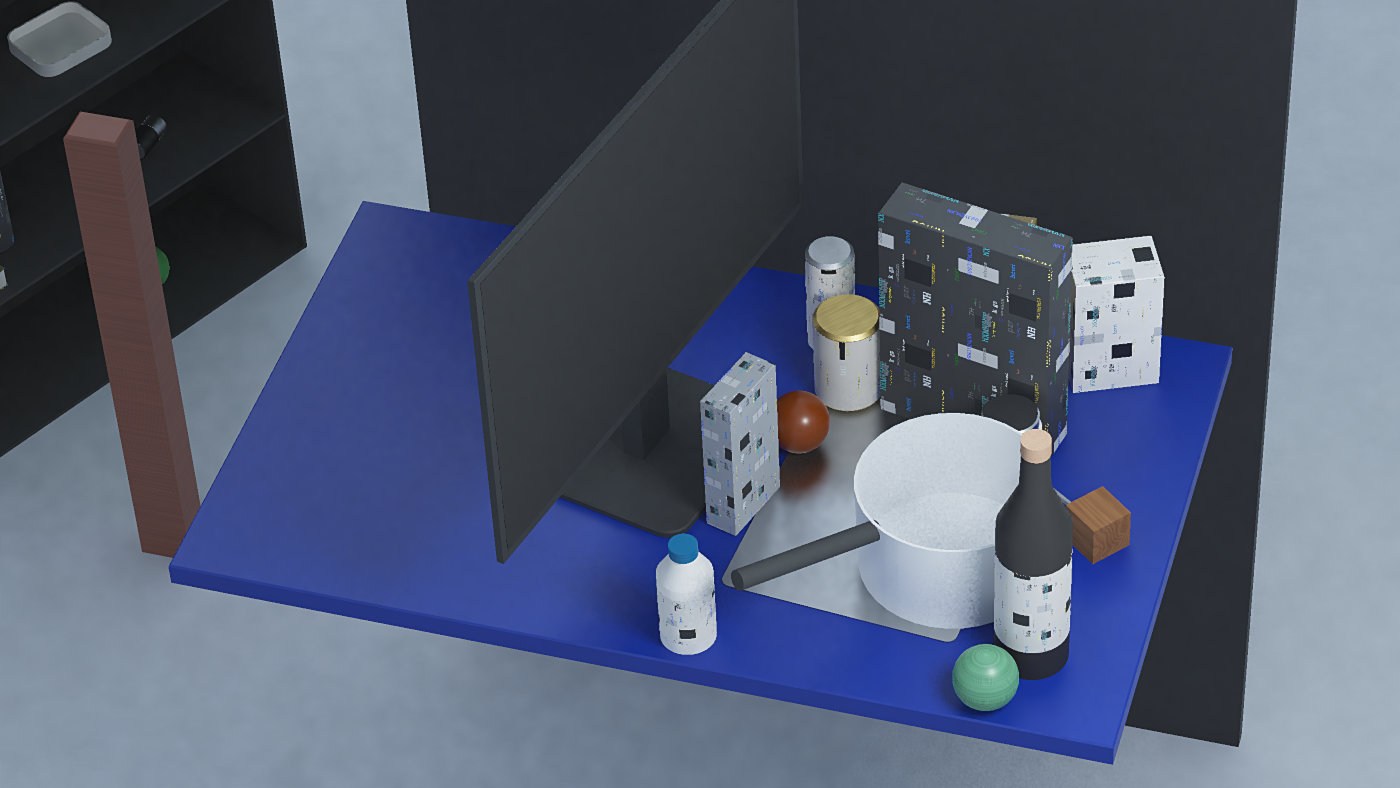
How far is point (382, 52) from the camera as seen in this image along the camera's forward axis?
634.3 cm

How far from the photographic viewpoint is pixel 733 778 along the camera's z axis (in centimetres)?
525.7

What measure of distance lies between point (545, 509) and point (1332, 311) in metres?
1.960

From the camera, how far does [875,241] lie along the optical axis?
4845 mm

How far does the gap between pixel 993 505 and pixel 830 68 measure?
2.023ft

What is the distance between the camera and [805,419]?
171.83 inches

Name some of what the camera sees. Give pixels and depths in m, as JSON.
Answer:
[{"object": "ball", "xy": [985, 677], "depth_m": 4.093}]

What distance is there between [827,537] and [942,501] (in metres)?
0.238

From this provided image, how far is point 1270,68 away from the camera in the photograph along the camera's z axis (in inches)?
177.23

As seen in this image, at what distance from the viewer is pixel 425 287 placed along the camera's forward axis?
4627mm

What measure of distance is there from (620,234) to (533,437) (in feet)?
0.725

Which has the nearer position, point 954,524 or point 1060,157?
point 954,524

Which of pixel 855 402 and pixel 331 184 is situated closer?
pixel 855 402

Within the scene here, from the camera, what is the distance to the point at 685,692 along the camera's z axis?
211.27 inches

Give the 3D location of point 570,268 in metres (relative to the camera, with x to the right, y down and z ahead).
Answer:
(-0.127, -0.123, 4.063)

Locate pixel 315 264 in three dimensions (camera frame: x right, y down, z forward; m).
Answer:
(-0.556, -0.187, 5.997)

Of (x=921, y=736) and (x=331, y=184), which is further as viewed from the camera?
(x=331, y=184)

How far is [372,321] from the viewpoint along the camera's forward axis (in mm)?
4590
